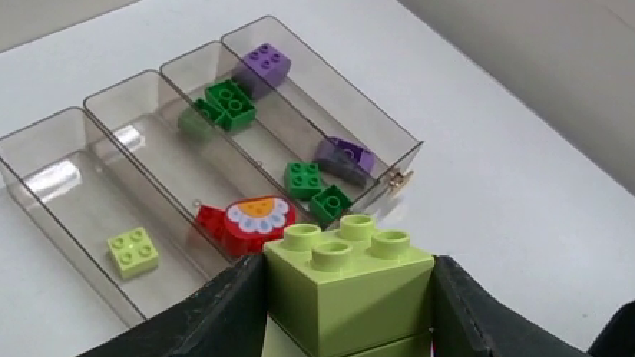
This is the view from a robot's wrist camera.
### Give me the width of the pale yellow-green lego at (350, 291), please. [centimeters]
4.0cm.

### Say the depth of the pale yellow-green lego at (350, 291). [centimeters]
12.2cm.

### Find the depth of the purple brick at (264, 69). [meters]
0.598m.

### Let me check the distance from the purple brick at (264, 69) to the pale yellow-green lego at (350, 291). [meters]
0.515m.

